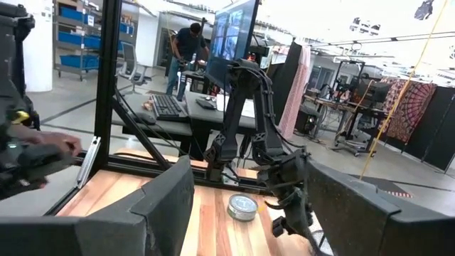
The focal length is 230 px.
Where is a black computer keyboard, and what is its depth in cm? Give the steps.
Location: (169, 112)
Edges: (153, 108), (182, 108)
Size in pixels = 182 - 153 = 29 px
True size: about 15.1 cm
Depth = focal length * true size / size in pixels = 230 * 15.1 / 29 = 119.8 cm
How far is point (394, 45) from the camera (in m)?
4.836
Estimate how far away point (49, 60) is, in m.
3.724
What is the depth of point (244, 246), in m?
0.556
